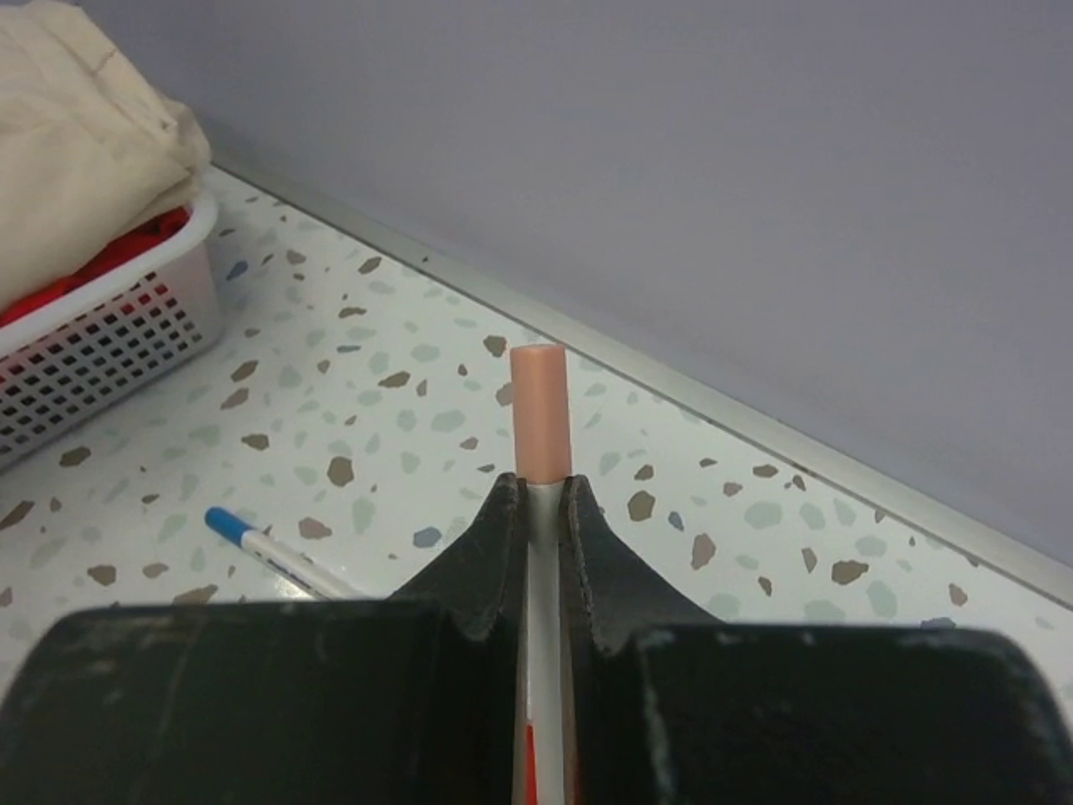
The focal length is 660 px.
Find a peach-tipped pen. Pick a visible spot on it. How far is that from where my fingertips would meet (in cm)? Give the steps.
Where the fingertips would meet: at (543, 492), depth ≈ 14.9 cm
Peach-tipped pen: at (539, 368), depth ≈ 14.3 cm
Ahead = object depth - fingertip depth = 14.3 - 14.9 = -0.6 cm
Right of the fingertips ≈ -0.1 cm
Down from the fingertips ≈ -2.8 cm
Straight-line distance = √(ahead² + right² + down²) = √((-0.6)² + (-0.1)² + (-2.8)²) = 2.9 cm
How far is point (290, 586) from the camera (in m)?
0.35
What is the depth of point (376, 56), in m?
0.40
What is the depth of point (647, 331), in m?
0.44
